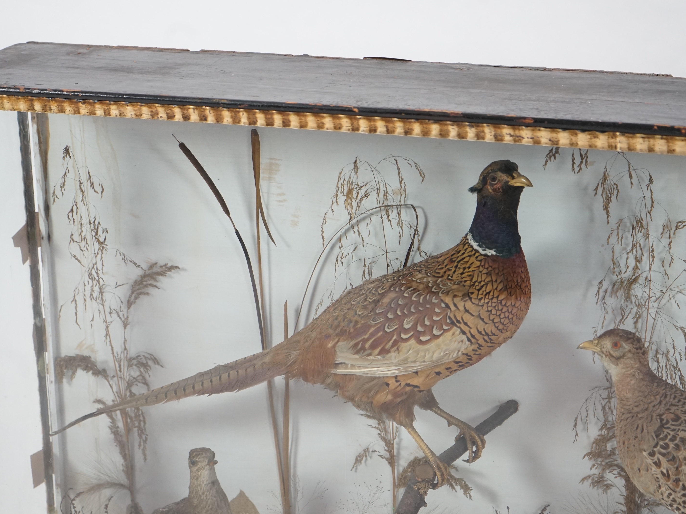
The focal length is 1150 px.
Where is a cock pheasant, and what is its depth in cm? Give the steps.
Location: (402, 326)
Edges: (56, 432), (524, 259)
Size in pixels = sqrt((524 - 56)^2 + (432 - 259)^2) = 499 px
Real size: about 69.0 cm
Depth = focal length * real size / size in pixels = 1150 * 69.0 / 499 = 159.0 cm
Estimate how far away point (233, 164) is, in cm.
160.8
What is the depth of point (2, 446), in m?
1.751
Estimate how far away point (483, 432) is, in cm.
164.4
